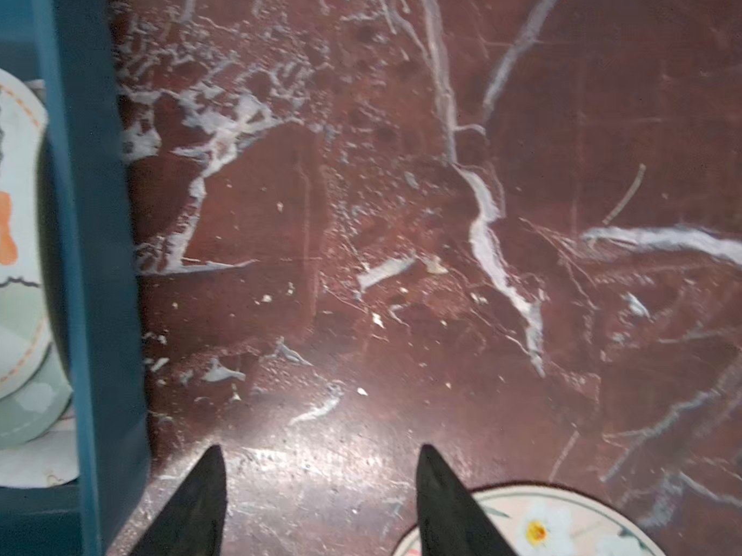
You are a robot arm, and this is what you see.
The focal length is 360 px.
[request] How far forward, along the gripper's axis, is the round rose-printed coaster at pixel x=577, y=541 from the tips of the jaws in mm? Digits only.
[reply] 53
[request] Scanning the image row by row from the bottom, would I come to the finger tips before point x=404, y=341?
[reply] yes
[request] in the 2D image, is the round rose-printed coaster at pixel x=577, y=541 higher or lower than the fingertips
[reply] lower
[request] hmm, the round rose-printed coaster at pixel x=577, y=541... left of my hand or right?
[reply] right
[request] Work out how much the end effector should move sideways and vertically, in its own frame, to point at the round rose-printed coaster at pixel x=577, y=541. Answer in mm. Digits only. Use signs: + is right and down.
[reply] (143, 134)
